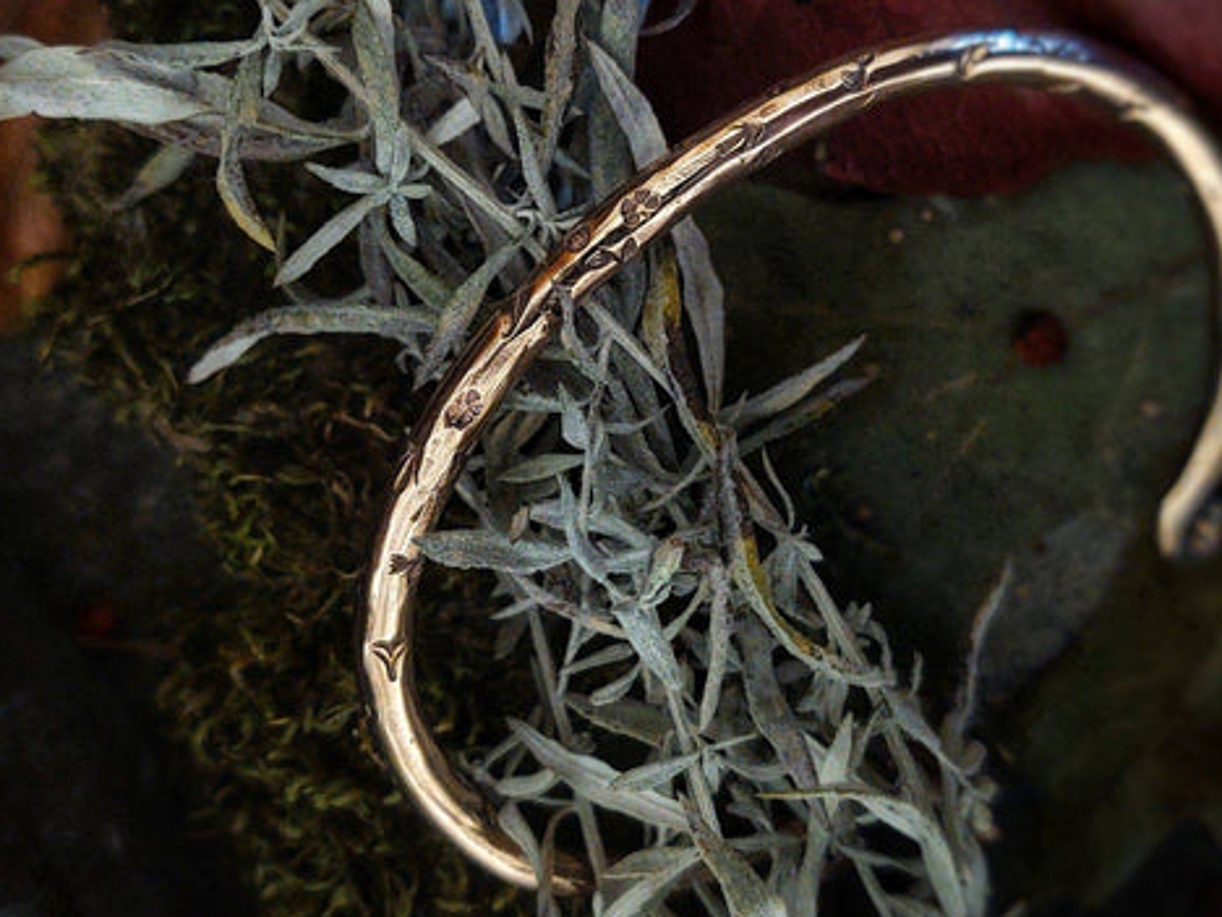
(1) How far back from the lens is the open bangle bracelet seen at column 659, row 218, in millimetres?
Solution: Roughly 141 mm
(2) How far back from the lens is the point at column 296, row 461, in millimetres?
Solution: Roughly 155 mm
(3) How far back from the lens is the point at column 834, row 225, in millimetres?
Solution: Roughly 155 mm
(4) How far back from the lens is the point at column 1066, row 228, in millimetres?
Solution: Roughly 155 mm
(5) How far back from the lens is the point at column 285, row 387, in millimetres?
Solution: Roughly 154 mm
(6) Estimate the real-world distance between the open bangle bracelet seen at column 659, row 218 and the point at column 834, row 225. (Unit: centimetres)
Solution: Roughly 1.9 cm
